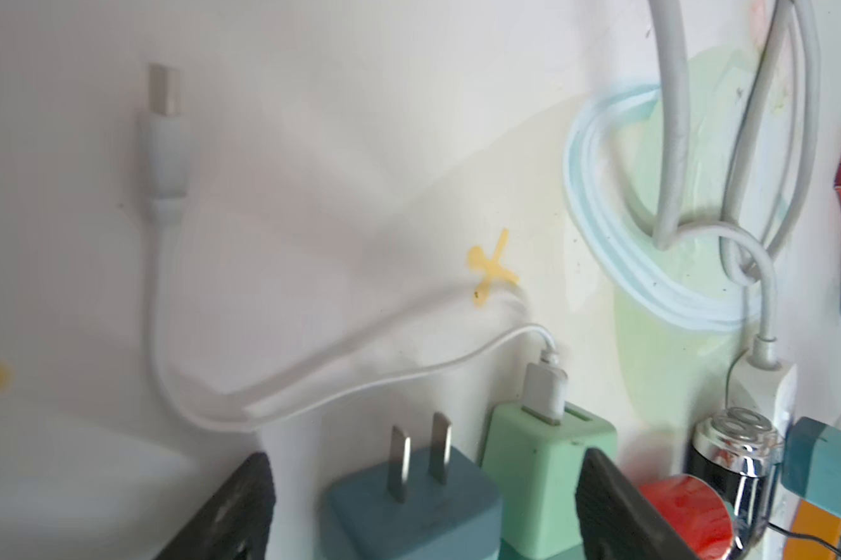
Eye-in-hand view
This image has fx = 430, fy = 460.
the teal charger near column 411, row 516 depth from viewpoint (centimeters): 9.8
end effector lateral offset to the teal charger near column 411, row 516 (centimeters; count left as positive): 0.4
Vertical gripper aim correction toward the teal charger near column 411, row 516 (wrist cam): down
